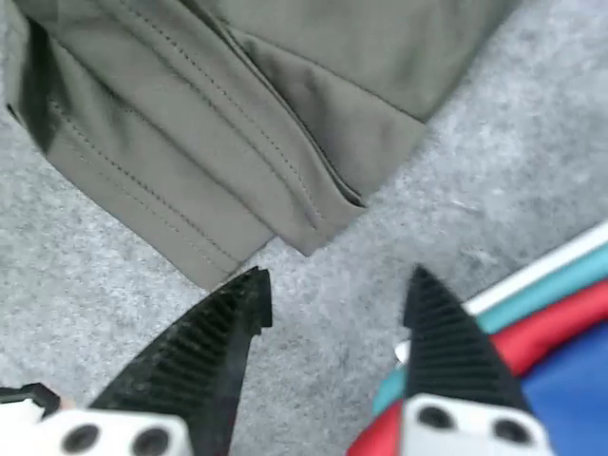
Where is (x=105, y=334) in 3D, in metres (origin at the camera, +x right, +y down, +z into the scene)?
(-0.087, 0.051, 0.196)

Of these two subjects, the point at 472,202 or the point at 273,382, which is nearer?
the point at 472,202

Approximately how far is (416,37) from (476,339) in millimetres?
105

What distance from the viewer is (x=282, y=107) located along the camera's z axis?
15.7 centimetres

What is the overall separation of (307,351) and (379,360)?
0.035 m

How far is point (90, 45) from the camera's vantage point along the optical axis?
0.148 metres

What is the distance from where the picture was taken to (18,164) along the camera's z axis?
164 millimetres

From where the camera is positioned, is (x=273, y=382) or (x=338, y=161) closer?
(x=338, y=161)

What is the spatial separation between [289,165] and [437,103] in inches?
2.32

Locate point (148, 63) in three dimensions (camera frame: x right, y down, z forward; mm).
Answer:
(-52, -56, 151)

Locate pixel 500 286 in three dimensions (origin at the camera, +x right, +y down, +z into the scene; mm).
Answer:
(87, 28, 187)

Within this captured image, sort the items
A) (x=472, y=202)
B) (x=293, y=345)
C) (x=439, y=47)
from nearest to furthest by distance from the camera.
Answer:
1. (x=439, y=47)
2. (x=472, y=202)
3. (x=293, y=345)

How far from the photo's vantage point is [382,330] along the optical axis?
7.77 inches

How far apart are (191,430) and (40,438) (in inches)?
0.96

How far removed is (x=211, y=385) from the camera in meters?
0.088

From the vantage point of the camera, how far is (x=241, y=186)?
0.554ft

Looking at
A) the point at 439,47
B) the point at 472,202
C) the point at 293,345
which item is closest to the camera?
the point at 439,47

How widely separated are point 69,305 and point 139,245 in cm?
4.4

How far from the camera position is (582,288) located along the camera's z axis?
171 mm

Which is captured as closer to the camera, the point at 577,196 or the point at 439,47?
the point at 439,47

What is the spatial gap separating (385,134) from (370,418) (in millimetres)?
143

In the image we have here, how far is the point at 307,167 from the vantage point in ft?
0.546

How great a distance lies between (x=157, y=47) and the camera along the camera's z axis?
147mm
